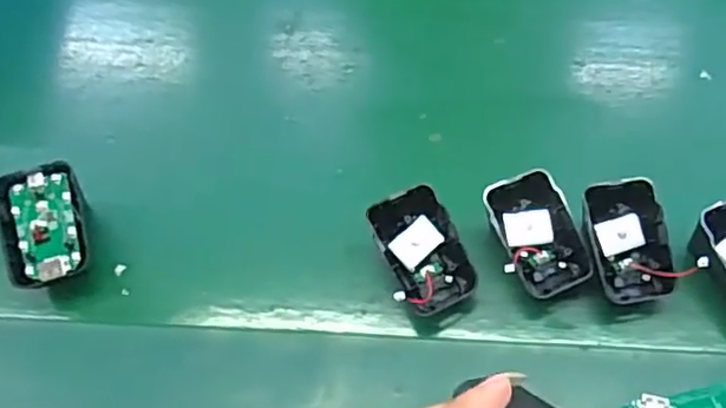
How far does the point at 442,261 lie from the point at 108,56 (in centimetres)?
31.3

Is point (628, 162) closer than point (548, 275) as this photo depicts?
No

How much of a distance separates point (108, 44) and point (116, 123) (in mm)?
84

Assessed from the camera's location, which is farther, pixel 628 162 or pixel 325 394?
pixel 628 162

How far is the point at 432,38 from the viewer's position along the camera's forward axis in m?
0.579

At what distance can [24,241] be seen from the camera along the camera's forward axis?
42.0cm

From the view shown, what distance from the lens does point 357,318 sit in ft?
1.289

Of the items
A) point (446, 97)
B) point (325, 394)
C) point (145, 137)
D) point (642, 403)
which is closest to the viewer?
point (642, 403)

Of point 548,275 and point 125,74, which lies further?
point 125,74

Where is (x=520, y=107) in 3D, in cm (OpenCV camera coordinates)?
(13.6, -8.3, 55.9)

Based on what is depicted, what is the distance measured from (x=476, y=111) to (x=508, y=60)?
56mm

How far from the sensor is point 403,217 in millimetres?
385

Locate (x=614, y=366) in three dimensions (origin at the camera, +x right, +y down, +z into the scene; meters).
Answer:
(0.135, 0.087, 0.349)

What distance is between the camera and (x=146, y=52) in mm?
535

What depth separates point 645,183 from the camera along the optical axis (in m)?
0.372

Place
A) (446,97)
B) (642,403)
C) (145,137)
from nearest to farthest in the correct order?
1. (642,403)
2. (145,137)
3. (446,97)

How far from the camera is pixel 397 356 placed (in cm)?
36.7

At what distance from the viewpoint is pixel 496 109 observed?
56.2cm

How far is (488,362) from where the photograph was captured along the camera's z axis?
35.8cm

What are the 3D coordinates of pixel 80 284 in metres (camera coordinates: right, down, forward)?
(-0.166, 0.047, 0.434)

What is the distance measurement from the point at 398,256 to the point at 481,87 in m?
0.238

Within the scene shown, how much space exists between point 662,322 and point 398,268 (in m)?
0.157
